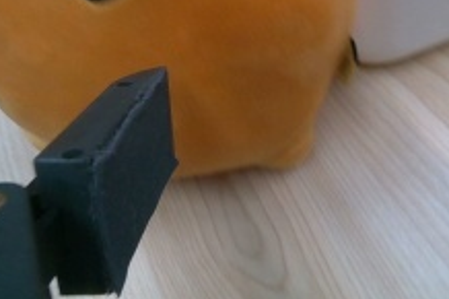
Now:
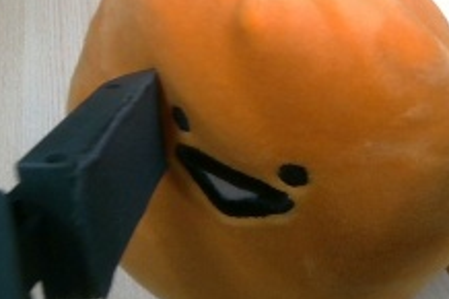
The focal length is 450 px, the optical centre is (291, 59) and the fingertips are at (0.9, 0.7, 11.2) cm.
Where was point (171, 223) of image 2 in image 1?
[53, 34]
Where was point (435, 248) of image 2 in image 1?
[300, 7]
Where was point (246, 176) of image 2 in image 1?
out of view
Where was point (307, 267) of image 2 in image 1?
[182, 37]
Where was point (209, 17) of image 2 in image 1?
out of view
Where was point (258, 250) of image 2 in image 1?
[134, 31]
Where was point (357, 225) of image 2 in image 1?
out of view
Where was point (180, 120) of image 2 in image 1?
out of view
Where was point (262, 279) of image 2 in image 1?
[151, 63]
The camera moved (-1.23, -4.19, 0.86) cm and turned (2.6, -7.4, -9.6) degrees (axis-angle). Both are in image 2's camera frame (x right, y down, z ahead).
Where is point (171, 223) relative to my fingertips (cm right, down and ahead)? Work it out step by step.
Same point in image 1: (53, 34)
Lens distortion: small
Without the rotation = (53, 34) rotated by (-2.6, 7.4, 9.6) degrees = (129, 23)
Shift in y = 23 - 223 = -200 px
Pixels from centre = 23 - 59 = -36 px
Depth = (focal length × move down - pixels from centre × move ahead) / shift = (450 × (-4.19) - (-36) × 0.86) / (-200) = (-1885.5 - (-30.96)) / (-200) = -1854.54 / (-200) = 9.3 cm
Right of the camera = (x - centre x) × depth / focal length = (171 - 291) × 9.3 / 450 = -2.5 cm
Down from the camera = (y - centre y) × depth / focal length = (223 - 59) × 9.3 / 450 = 3.4 cm
Offset = (right, down, depth) - fingertips = (-2.5, 3.4, 9.3) - (0.9, 0.7, 11.2) = (-3.4, 2.7, -1.9) cm
Would the fingertips close on that exact spot? no
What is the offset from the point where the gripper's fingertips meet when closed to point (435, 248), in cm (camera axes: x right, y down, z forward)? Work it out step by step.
Same point in image 1: (300, 7)
Lens distortion: small
Without the rotation = (300, 7) rotated by (-2.6, 7.4, 9.6) degrees = (365, 34)
Shift in y = 34 - 248 = -214 px
Pixels from centre = 34 - 59 = -25 px
Depth = (focal length × move down - pixels from centre × move ahead) / shift = (450 × (-4.19) - (-25) × 0.86) / (-214) = (-1885.5 - (-21.5)) / (-214) = -1864 / (-214) = 8.7 cm
Right of the camera = (x - centre x) × depth / focal length = (435 - 291) × 8.7 / 450 = 2.8 cm
Down from the camera = (y - centre y) × depth / focal length = (248 - 59) × 8.7 / 450 = 3.7 cm
Offset = (right, down, depth) - fingertips = (2.8, 3.7, 8.7) - (0.9, 0.7, 11.2) = (1.9, 3.0, -2.5) cm
Would the fingertips close on that exact spot? no
